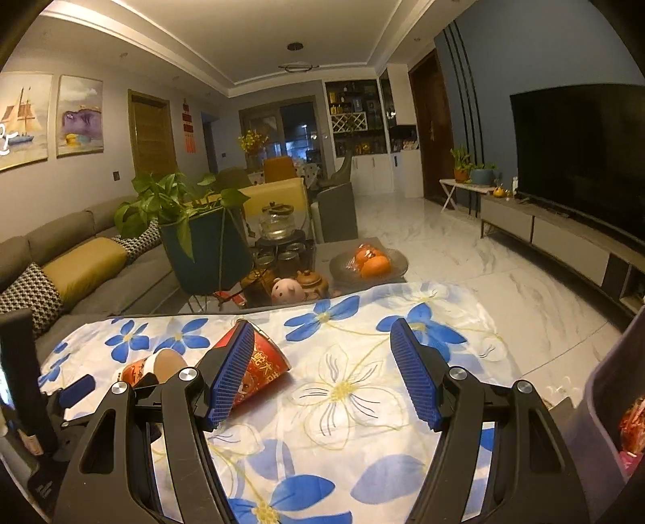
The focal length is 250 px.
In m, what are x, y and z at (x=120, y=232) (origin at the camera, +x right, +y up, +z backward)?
(-0.365, 0.059, -0.343)

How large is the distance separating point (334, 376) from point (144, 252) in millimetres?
1859

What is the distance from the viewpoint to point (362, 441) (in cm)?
14.1

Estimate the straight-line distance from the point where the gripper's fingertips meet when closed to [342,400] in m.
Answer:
0.09

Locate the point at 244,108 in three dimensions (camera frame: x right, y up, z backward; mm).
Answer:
(-1496, 3068, -4025)

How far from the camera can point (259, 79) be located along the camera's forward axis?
3.62 m

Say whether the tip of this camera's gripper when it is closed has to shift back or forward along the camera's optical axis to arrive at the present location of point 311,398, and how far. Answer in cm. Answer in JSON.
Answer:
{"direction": "forward", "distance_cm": 6.4}

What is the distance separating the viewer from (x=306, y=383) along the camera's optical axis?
212 millimetres

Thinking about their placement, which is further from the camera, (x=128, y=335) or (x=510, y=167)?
(x=510, y=167)

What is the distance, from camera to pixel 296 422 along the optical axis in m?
0.17

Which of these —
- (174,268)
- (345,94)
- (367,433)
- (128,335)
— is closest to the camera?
(367,433)

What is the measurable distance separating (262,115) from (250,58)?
144.4cm

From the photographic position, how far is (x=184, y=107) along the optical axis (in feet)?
9.34

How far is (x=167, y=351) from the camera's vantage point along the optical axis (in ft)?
0.66

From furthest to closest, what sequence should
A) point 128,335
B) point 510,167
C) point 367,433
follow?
point 510,167 > point 128,335 > point 367,433

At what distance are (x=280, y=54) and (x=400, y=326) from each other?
167.45 inches

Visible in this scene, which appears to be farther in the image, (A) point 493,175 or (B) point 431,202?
(B) point 431,202

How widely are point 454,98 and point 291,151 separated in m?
3.10

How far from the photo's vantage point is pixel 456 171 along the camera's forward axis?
7.228 feet

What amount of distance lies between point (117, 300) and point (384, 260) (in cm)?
113.5

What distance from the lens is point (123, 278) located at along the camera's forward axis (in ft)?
3.63

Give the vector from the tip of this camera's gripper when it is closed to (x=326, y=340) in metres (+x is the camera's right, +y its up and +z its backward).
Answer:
(0.005, -0.045, -0.133)

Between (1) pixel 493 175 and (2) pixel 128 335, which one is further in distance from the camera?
(1) pixel 493 175

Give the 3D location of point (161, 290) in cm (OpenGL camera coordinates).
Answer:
(-82.5, -12.9, -109.9)

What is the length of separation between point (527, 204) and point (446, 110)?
1992mm

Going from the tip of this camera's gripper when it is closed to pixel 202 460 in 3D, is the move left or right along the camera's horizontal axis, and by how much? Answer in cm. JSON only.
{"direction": "left", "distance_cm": 3.1}

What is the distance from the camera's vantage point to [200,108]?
3.38 m
